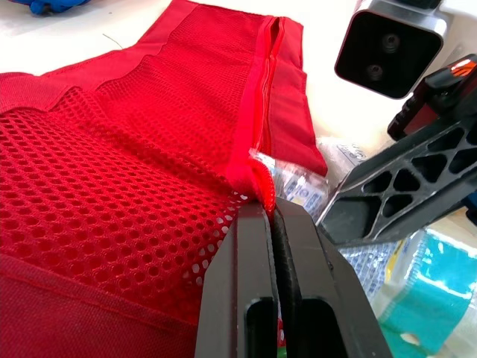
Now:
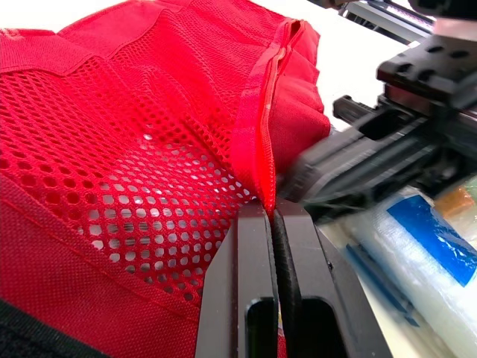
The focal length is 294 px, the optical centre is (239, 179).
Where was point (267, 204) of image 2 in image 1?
on the gripper
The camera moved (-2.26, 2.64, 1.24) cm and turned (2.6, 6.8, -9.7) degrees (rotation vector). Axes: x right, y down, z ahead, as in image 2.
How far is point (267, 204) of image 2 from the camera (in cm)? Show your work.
Same point in image 1: it moves with the camera, so can't triangulate
Estimated depth ≈ 9.0 cm
